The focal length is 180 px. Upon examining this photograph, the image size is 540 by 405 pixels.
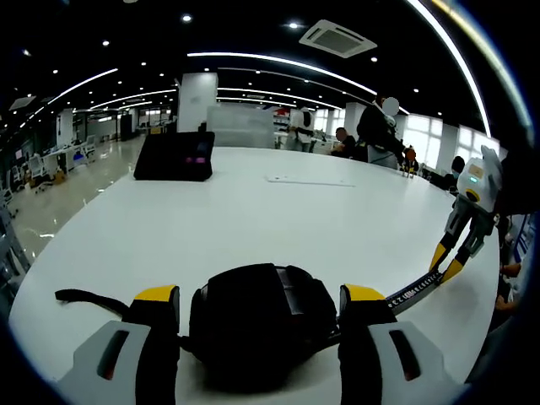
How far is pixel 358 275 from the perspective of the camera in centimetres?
19.6

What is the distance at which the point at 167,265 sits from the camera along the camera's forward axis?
0.181 meters

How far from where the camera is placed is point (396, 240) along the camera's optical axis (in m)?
0.272

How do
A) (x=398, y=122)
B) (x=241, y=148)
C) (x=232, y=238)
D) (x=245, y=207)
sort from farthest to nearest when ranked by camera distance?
(x=398, y=122)
(x=241, y=148)
(x=245, y=207)
(x=232, y=238)

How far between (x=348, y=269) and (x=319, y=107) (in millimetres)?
6270

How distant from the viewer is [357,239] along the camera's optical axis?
0.271 metres

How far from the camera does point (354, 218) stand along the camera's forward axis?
0.344m

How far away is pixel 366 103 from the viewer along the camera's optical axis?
4.964 meters

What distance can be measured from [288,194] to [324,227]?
0.148 m

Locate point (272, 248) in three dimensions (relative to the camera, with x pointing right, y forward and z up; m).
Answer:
(0.010, 0.237, -0.059)

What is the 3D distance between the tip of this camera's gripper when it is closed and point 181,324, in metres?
0.090

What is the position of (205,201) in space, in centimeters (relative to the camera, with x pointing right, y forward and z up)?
(-12.0, 34.5, 0.8)

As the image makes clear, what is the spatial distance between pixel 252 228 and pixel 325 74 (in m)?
5.457

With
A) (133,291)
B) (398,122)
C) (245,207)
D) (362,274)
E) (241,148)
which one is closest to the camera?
(133,291)

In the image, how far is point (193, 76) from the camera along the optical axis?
3.899 meters

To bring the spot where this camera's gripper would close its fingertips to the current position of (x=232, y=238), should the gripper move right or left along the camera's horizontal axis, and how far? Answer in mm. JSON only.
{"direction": "left", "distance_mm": 50}

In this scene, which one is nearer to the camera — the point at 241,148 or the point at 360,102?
the point at 241,148

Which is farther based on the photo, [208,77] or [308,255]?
[208,77]

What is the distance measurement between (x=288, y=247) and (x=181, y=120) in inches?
211.95

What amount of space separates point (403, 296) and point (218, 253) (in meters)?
0.237

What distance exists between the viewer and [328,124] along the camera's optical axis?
17.196 ft

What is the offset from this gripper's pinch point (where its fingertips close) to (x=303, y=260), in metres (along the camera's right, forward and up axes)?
(0.046, 0.105, -0.013)

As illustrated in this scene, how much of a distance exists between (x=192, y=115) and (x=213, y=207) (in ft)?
17.032

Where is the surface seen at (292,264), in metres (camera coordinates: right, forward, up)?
(0.034, 0.213, -0.074)

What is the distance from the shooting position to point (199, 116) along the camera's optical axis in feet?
14.523

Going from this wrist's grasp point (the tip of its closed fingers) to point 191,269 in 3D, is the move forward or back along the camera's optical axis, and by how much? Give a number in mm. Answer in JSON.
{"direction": "forward", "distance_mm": 68}

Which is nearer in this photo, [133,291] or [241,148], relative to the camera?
[133,291]
